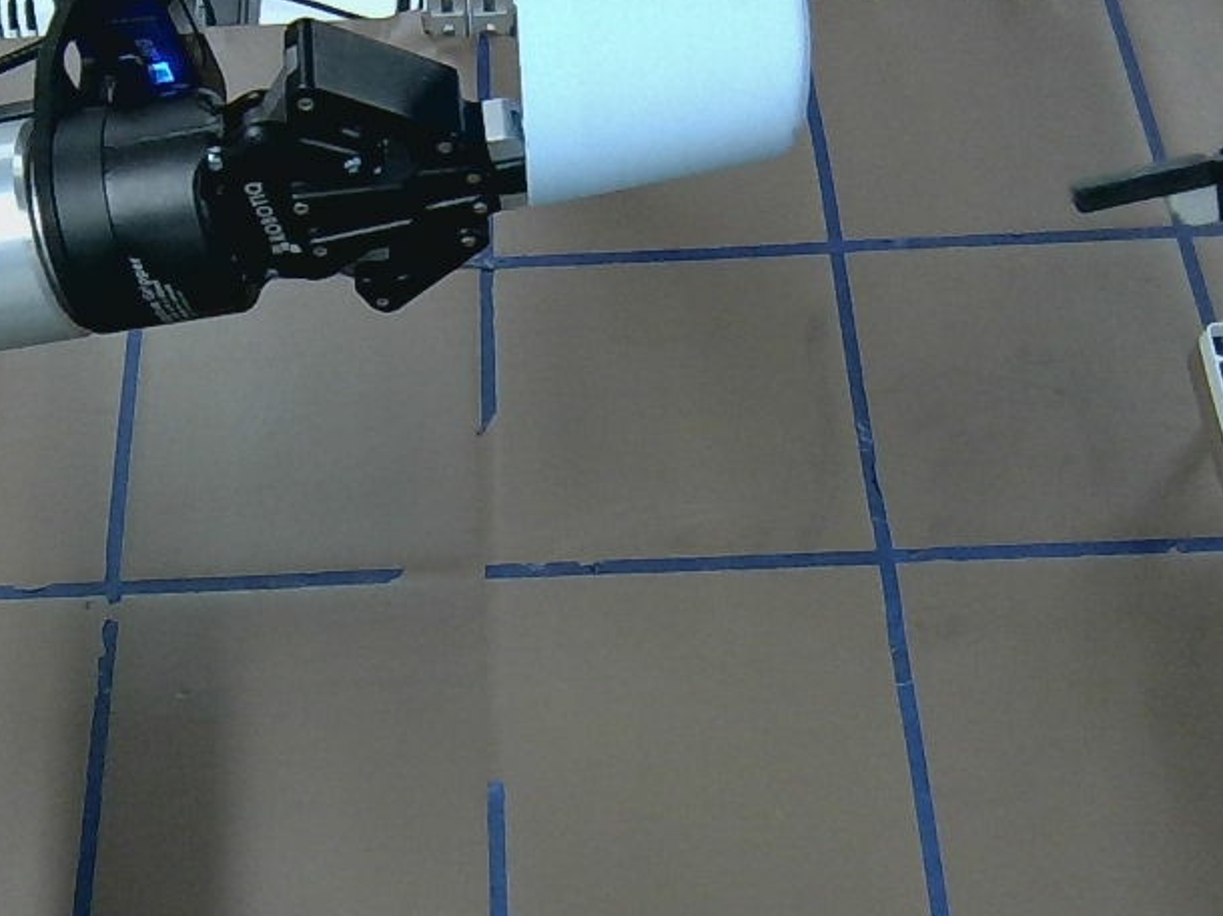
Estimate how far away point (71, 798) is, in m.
0.837
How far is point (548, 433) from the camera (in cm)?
92.0
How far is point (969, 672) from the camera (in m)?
0.838
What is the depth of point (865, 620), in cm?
85.9
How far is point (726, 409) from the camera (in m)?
0.922
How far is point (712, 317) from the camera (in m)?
0.951
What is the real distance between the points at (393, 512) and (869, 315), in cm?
34.9
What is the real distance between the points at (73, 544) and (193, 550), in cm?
7.8
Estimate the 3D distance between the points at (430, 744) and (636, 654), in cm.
13.9
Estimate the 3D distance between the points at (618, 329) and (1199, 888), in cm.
49.0
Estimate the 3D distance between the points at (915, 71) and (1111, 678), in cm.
48.2
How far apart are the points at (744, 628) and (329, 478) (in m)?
0.284
